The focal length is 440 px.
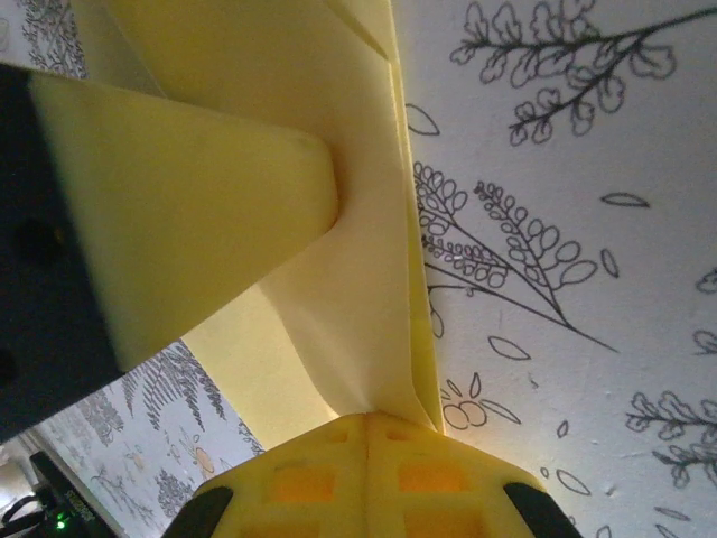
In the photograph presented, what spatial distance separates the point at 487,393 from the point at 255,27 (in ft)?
0.243

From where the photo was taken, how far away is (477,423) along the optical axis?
7.6 cm

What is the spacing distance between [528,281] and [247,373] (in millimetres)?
81

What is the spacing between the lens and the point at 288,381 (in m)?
0.106

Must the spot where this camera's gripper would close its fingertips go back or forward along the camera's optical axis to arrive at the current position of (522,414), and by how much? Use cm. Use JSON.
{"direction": "back", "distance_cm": 2.3}

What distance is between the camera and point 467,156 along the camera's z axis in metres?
0.061

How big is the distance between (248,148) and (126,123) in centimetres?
1.6

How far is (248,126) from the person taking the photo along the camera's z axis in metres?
0.061

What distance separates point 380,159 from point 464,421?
4.8 cm

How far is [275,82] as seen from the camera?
7.7cm

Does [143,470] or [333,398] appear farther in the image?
[143,470]

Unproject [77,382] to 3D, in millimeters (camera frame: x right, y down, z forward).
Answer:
(-36, 14, 54)

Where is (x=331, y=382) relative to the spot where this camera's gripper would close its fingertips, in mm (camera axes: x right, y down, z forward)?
(-8, -11, 1)

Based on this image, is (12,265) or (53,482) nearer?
(12,265)

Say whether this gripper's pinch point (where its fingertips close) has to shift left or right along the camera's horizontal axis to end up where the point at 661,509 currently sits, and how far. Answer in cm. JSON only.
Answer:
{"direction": "right", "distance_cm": 4.1}

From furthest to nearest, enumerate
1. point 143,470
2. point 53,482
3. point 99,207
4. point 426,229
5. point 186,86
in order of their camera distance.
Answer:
point 53,482 → point 143,470 → point 186,86 → point 426,229 → point 99,207

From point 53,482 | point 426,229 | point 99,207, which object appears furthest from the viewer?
point 53,482

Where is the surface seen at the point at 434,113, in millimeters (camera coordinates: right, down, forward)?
(10, -22, 63)

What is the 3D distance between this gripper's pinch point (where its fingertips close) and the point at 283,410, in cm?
2.8

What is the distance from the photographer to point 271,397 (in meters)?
0.113

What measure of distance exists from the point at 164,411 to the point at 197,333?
2.51 inches

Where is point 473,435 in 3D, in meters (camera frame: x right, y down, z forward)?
(0.020, 0.030, 0.078)

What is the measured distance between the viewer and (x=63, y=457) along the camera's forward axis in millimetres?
346

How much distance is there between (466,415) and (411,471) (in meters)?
0.014

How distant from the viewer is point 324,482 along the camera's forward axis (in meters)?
0.070

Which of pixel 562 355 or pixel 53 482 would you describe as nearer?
pixel 562 355

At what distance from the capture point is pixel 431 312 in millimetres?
74
